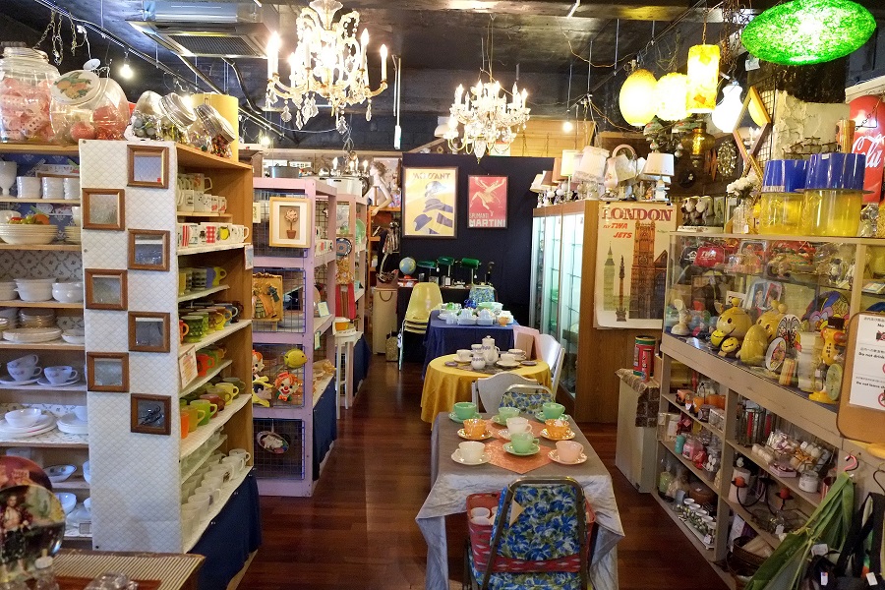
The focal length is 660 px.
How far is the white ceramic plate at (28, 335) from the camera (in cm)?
253.2
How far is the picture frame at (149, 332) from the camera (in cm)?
223.1
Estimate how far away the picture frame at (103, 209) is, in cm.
207.8
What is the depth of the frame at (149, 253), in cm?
220.2
